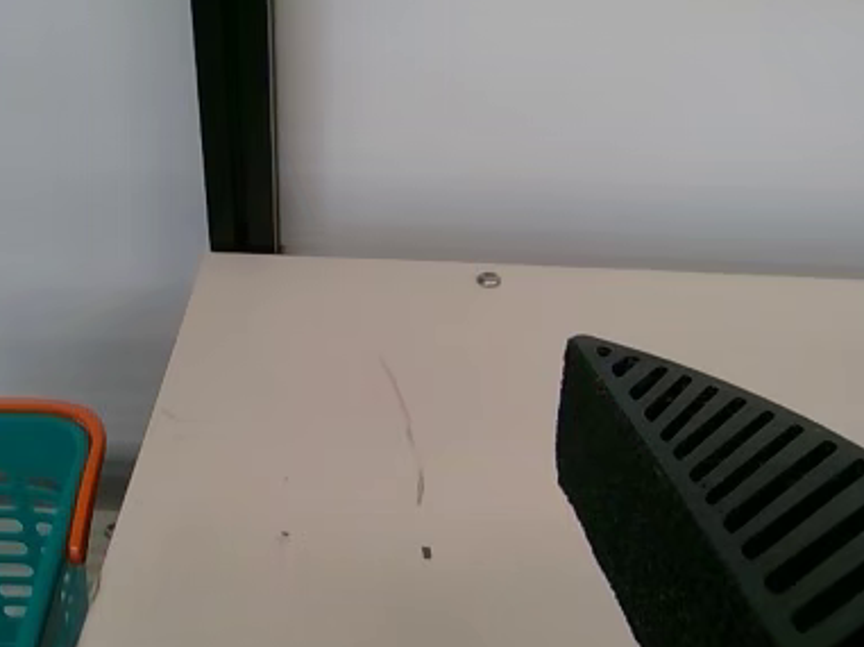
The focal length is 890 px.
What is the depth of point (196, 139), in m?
0.535
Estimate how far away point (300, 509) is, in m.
0.375
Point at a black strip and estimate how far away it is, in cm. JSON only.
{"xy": [230, 107], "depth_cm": 48.3}
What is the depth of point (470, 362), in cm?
45.3
